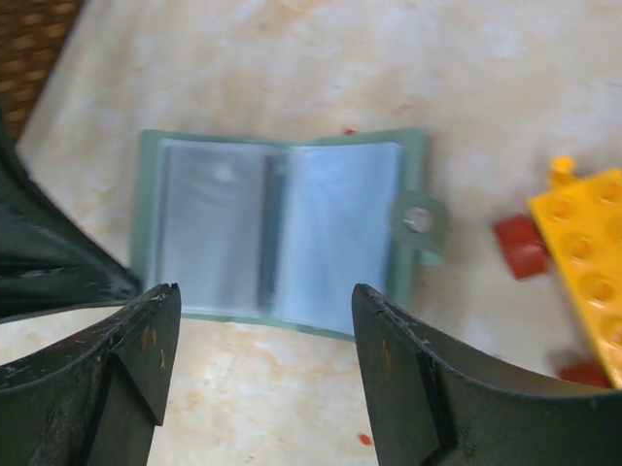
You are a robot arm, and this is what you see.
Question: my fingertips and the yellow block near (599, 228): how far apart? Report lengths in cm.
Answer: Approximately 12.4 cm.

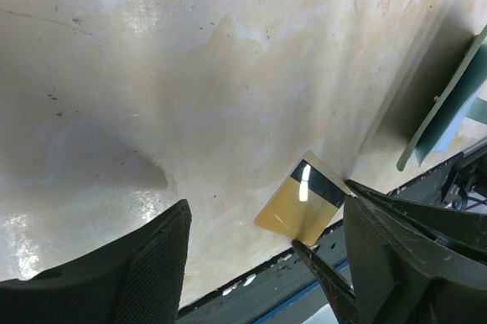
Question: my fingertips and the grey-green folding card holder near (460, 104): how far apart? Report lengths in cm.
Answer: Approximately 19.1 cm.

